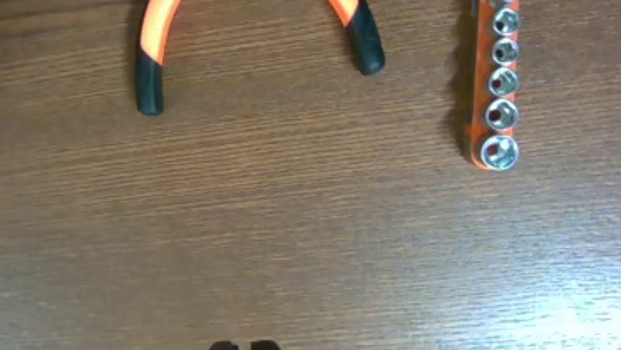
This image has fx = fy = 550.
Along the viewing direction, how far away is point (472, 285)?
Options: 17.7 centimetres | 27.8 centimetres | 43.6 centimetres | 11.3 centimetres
27.8 centimetres
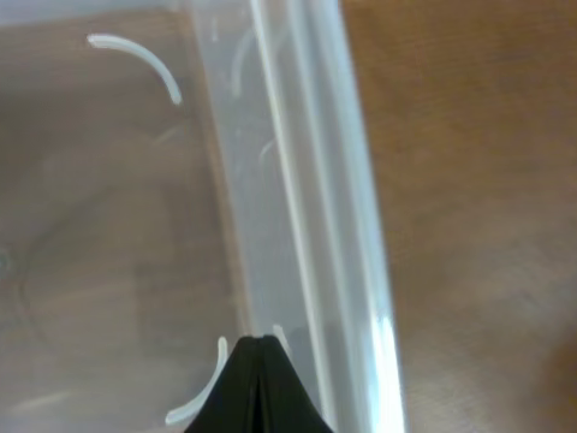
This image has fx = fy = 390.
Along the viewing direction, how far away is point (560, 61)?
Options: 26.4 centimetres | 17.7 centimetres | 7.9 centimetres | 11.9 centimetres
17.7 centimetres
